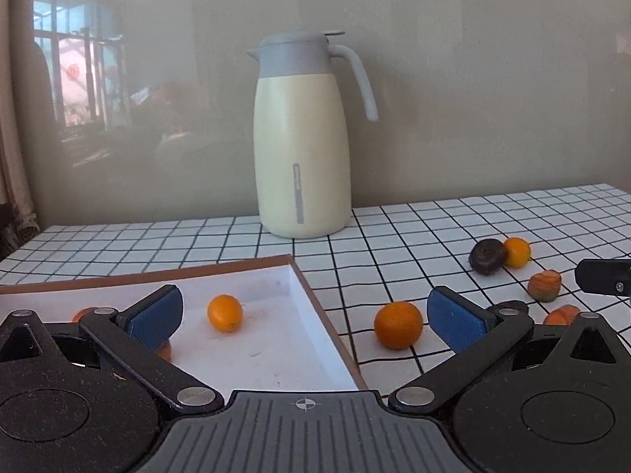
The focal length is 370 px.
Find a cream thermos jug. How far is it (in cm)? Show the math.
Location: (302, 161)
Endpoints: (309, 32), (322, 235)
Apparent size = √((322 − 309)² + (235 − 32)²) = 203 px
Physical size ≈ 27.0 cm
Distance = focal length × physical size ÷ apparent size = 370 × 27.0 ÷ 203 = 49.2 cm
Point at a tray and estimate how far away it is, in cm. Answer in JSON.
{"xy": [285, 346], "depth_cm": 29.1}
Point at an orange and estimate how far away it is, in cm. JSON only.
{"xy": [399, 321], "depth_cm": 27.1}
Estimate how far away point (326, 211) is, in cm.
50.0
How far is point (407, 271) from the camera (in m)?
0.40
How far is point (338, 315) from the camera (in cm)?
33.5
